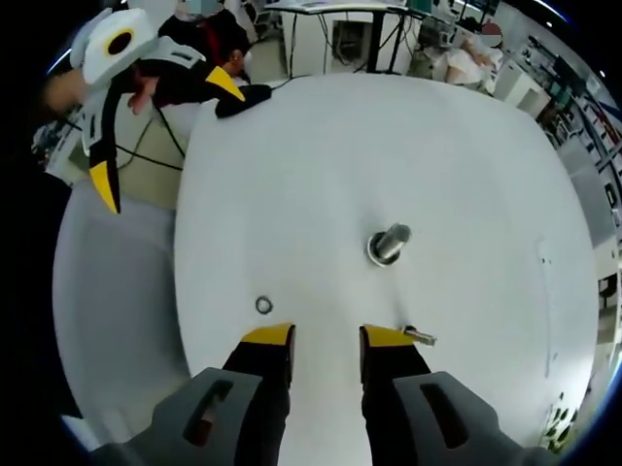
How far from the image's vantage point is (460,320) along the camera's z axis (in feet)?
0.61

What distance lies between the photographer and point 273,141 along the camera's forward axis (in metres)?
0.27

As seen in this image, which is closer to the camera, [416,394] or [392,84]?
[416,394]

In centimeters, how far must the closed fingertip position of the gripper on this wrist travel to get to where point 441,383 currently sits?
8.8

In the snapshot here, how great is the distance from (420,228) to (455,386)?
0.20 meters

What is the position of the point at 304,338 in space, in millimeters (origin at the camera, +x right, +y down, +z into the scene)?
(-14, 101, 189)

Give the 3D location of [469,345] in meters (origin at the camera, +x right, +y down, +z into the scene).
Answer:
(0.184, 0.132, 0.175)

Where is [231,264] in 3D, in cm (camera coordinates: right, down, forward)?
(-9.6, 3.1, 21.5)

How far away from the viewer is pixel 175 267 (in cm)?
21.4

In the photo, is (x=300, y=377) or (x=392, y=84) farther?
(x=392, y=84)

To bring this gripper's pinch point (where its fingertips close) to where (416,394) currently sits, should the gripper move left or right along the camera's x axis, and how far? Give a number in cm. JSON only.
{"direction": "right", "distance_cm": 2.7}

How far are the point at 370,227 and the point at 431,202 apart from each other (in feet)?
0.31

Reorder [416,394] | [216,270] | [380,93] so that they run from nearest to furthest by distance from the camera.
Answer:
[416,394], [216,270], [380,93]

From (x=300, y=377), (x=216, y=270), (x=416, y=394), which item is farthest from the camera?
(x=216, y=270)

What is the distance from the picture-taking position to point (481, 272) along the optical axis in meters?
0.20

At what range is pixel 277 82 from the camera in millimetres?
326

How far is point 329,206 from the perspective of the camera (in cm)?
23.4

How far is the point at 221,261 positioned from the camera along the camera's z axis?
0.708 ft

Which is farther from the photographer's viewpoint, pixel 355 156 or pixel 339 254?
pixel 355 156

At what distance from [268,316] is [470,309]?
236mm

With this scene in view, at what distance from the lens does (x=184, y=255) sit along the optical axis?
21.9cm

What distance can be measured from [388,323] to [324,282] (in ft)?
0.27

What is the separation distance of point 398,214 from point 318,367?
19.2 cm

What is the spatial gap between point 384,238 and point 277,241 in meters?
0.11

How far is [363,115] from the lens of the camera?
28.7 cm

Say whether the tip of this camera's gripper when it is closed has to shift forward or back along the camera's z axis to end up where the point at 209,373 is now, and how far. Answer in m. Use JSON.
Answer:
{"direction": "back", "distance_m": 0.068}

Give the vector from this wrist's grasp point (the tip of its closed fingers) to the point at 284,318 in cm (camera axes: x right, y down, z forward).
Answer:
(-3.8, 2.1, 7.0)
